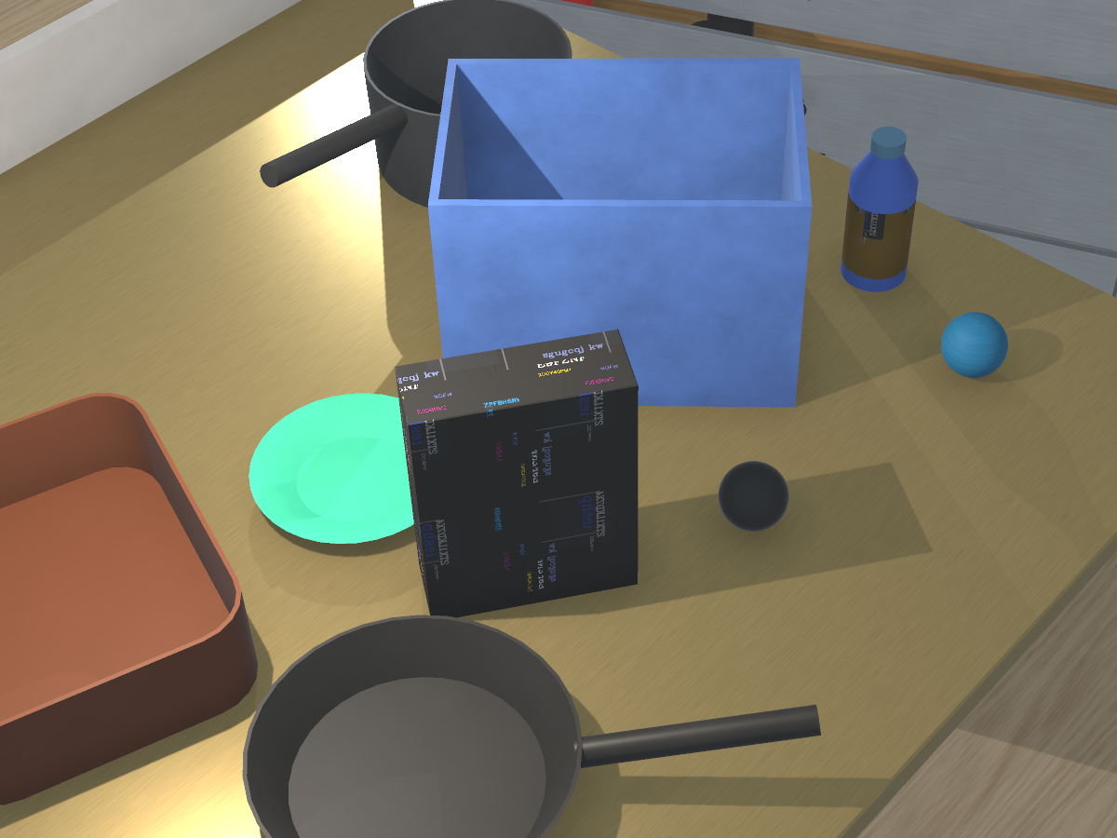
Q1. For a two-finger grasp, how wide is the box at (523, 472)?
A1. 0.17 meters

Q2. 0.03 meters wide hole, the ball at (753, 496) pass or not
(Y/N)
A2. N

Q3. Estimate, in the real 3D scene, the distance from the plate at (335, 470) to the box at (523, 472).
A3. approx 0.26 meters

Q4. nearer the camera? the plate at (335, 470) or the box at (523, 472)
A4. Closer: the box

